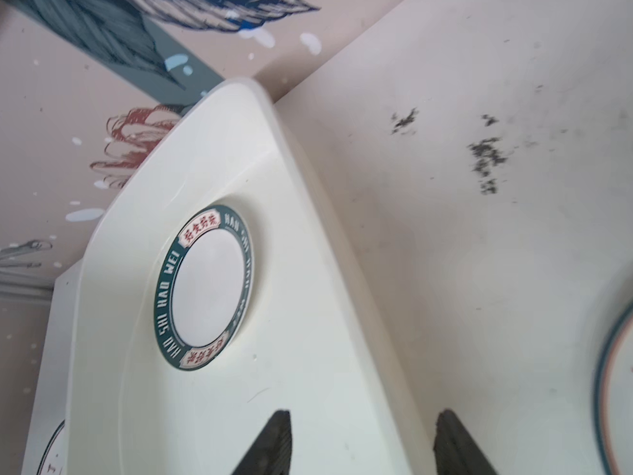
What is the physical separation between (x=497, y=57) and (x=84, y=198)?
621mm

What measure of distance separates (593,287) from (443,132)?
16.1cm

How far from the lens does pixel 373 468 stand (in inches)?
9.26

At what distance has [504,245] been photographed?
22.0cm

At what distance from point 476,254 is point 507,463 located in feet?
0.419

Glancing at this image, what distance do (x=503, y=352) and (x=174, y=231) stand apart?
41.8 cm

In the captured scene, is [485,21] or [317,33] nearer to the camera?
[485,21]

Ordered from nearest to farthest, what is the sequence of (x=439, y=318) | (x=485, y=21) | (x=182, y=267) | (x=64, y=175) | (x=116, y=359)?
(x=439, y=318) → (x=485, y=21) → (x=116, y=359) → (x=182, y=267) → (x=64, y=175)

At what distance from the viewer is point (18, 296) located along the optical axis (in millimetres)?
751

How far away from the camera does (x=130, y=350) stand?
0.415 m

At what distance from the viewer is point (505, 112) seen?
0.802 feet

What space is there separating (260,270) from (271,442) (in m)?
0.289

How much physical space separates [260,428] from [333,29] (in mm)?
407

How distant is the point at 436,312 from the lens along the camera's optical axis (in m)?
0.237

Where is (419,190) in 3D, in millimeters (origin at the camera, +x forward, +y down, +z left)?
(274, -38, -91)

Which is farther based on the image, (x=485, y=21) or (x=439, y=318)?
(x=485, y=21)

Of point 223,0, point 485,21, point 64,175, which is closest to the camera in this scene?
point 485,21

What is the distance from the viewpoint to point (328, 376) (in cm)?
28.0

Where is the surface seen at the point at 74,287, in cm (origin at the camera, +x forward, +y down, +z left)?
(68.2, 8.9, 44.6)

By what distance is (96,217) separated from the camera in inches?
24.67

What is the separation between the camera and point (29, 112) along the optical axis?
0.449 metres

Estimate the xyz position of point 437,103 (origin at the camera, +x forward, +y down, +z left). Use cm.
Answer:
(28.6, -11.5, -11.2)

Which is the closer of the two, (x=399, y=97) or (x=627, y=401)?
(x=627, y=401)
